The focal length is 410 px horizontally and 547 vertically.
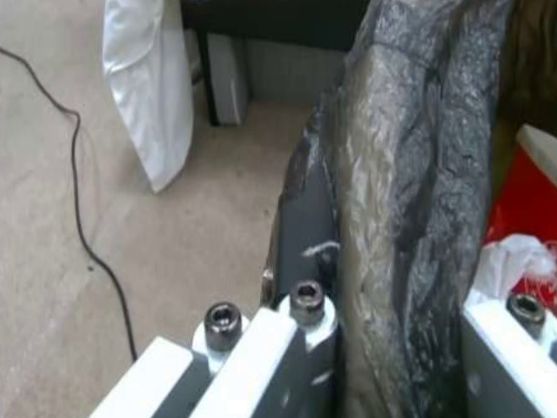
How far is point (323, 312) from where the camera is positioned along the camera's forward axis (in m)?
0.101

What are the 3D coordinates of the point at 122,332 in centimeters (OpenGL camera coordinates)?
(-23.0, -13.7, -62.2)

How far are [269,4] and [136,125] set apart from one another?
0.274 m

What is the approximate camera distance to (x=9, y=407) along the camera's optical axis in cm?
56.8

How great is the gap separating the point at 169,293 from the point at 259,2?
0.383m

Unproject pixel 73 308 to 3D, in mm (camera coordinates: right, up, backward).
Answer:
(-317, -115, -651)

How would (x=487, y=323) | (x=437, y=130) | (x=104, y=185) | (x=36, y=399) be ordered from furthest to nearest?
(x=104, y=185) → (x=36, y=399) → (x=437, y=130) → (x=487, y=323)

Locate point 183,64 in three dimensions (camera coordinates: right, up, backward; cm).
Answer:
(-16.9, 19.5, -74.2)

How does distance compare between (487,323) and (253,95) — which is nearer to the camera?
(487,323)

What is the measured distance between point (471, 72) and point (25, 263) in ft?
2.513

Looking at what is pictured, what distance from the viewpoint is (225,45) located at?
2.541 feet

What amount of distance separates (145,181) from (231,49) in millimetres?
252

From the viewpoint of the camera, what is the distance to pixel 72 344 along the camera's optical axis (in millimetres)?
616

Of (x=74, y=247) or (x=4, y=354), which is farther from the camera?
(x=74, y=247)

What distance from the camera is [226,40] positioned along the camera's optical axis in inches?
30.23

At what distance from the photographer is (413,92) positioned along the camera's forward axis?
4.24 inches

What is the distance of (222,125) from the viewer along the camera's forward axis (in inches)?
34.70

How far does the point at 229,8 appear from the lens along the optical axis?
70.5cm

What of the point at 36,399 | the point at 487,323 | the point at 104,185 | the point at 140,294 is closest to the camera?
the point at 487,323

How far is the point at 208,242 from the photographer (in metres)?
0.708

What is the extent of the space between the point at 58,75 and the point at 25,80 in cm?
8.2

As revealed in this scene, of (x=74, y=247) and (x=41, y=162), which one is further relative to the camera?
(x=41, y=162)

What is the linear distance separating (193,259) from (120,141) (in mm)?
314
